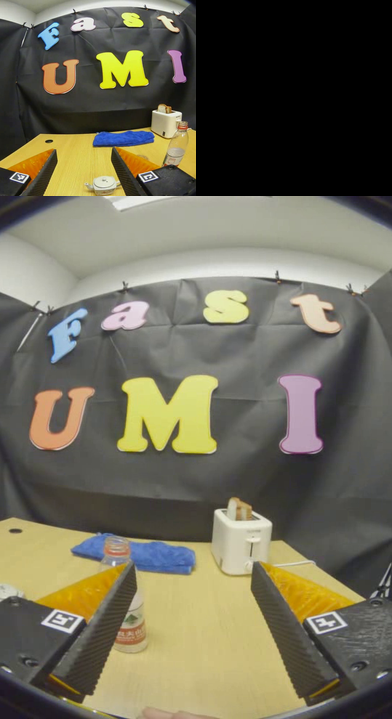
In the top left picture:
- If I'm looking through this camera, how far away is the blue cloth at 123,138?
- 53.9 cm
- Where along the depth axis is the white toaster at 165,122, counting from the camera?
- 51.0 cm
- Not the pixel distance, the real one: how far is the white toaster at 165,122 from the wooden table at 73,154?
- 51.2 cm
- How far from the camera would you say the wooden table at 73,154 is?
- 43.7 cm
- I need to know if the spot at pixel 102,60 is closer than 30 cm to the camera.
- no
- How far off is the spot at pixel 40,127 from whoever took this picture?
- 76.2 cm
